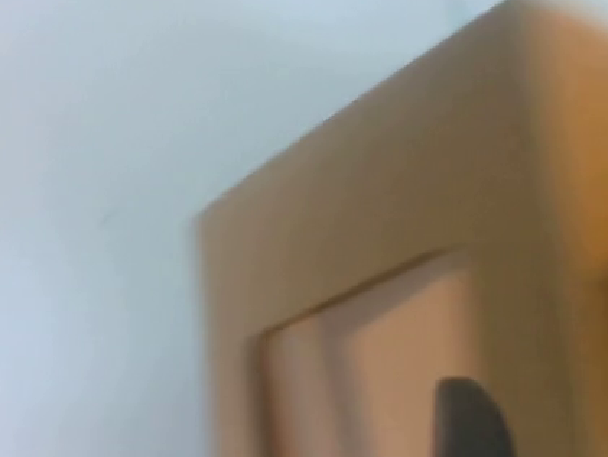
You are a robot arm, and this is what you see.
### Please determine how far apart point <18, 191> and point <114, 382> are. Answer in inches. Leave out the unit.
3.8

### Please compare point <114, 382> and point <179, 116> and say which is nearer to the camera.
point <114, 382>

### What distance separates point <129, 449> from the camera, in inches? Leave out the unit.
15.2

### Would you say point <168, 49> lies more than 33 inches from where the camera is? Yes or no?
no

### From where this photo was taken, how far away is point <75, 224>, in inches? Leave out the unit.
16.2

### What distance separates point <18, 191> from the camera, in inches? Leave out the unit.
15.5

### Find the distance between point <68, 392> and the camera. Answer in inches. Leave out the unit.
14.7

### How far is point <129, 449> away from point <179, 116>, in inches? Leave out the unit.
7.7

